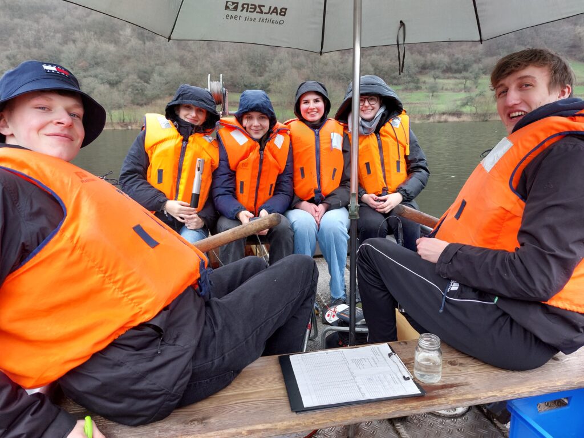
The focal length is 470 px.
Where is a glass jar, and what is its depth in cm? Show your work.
Location: (428, 359)
Endpoints: (428, 333), (428, 382)
Apparent span = 382 − 333 = 49 px
Physical span ≈ 12.0 cm
Distance = focal length × physical span ÷ apparent span = 470 × 12.0 ÷ 49 = 115.1 cm
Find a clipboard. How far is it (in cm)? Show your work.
Location: (353, 380)
Endpoints: (284, 380), (410, 374)
Apparent span = √((410 − 284)² + (380 − 374)²) = 126 px
Physical span ≈ 30.7 cm
Distance = focal length × physical span ÷ apparent span = 470 × 30.7 ÷ 126 = 114.5 cm
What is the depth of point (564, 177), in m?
1.058
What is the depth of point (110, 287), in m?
0.968
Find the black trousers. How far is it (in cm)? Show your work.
Location: (441, 308)
Endpoints: (357, 266), (546, 361)
Apparent span = √((546 − 357)² + (361 − 266)²) = 212 px
Physical span ≈ 55.6 cm
Distance = focal length × physical span ÷ apparent span = 470 × 55.6 ÷ 212 = 123.3 cm
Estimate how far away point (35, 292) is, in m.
0.908
